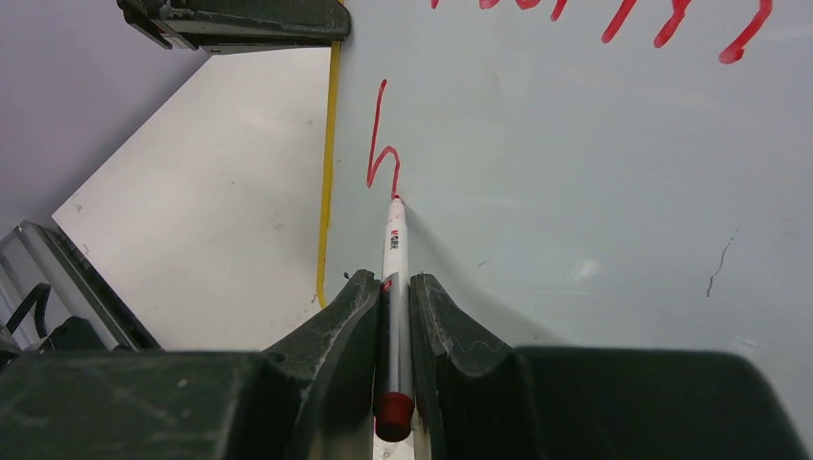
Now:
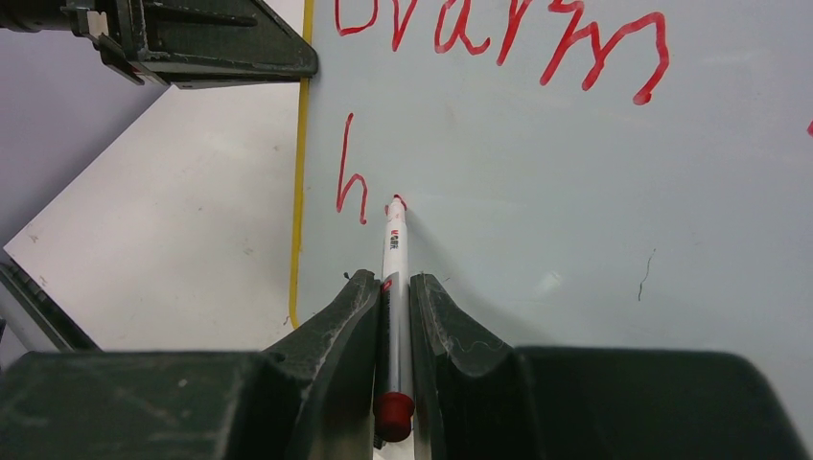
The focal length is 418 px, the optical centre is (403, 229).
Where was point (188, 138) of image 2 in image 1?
[223, 112]
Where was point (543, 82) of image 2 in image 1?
[605, 39]
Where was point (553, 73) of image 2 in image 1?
[619, 27]
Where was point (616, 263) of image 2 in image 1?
[683, 252]
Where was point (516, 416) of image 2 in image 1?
on the gripper
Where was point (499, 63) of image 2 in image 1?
[553, 18]
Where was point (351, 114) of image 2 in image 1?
[384, 81]
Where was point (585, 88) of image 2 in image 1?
[658, 45]
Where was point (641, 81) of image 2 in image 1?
[732, 34]
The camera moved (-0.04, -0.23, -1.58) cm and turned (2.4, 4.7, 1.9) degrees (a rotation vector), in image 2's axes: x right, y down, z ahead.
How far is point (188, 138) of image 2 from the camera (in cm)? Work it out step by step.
Match in image 1: (223, 112)
Lens distortion: small
With the camera's turn undone = (223, 112) rotated by (-2.4, -4.7, -1.9) degrees = (179, 133)
Shift in x = 179 - 188 = -9 px, too small to triangulate
Estimated depth ≈ 47.4 cm
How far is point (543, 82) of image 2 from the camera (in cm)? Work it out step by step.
Match in image 1: (605, 39)
Lens distortion: small
With the camera's turn undone = (605, 39) rotated by (-2.4, -4.7, -1.9) degrees = (555, 60)
Shift in y = 60 - 82 = -22 px
Pixels from centre = 60 - 229 = -169 px
Depth = (focal length · move down - pixels from centre · move ahead) / shift = (418 · (-0.23) - (-169) · (-1.58)) / (-22) = (-96.14 - 267.02) / (-22) = -363.16 / (-22) = 16.5 cm
